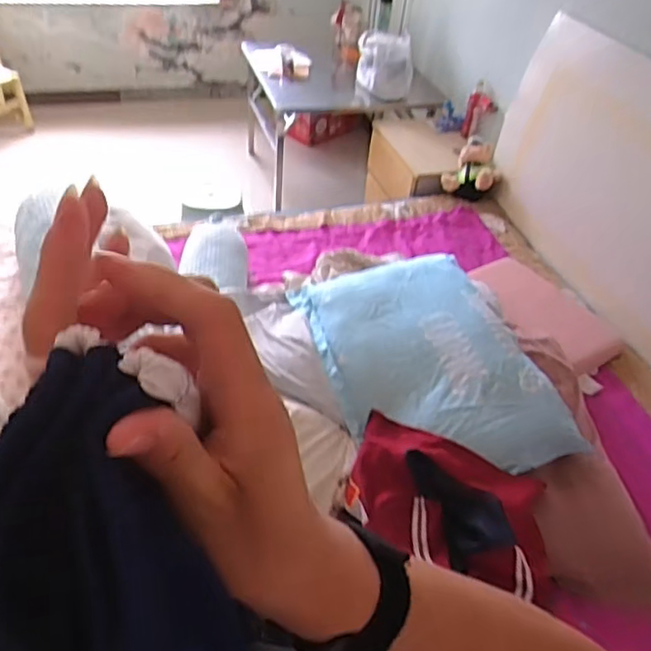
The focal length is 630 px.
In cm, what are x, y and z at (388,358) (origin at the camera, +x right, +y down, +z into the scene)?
(14.7, 7.8, 146.0)

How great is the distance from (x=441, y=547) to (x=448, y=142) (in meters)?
1.905

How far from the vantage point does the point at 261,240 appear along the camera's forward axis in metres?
2.196

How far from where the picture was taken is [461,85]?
2.589 meters

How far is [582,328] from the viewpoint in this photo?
1.912 m

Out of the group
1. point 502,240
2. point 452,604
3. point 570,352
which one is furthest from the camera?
point 502,240

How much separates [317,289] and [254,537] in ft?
5.059

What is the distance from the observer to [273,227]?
2.233m

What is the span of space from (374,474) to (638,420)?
77.5 cm

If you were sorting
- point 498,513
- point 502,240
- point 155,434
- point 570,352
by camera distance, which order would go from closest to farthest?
point 155,434 < point 498,513 < point 570,352 < point 502,240

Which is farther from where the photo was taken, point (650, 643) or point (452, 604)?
point (650, 643)

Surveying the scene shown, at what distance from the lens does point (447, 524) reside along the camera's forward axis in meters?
1.306

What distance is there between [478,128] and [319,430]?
1631 millimetres

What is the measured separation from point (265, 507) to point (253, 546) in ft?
0.053

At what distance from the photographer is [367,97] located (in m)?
2.786

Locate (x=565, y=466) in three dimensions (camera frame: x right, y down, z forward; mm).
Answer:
(542, 318, 1416)

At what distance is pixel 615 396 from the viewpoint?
165.3 cm

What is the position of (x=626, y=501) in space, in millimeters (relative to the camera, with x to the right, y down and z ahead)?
(669, 390, 1392)

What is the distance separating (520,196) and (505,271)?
0.383 metres

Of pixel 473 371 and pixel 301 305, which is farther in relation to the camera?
pixel 301 305

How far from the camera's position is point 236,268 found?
1.789 meters

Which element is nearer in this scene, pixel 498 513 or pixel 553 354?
pixel 498 513

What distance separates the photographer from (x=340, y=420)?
4.890 ft
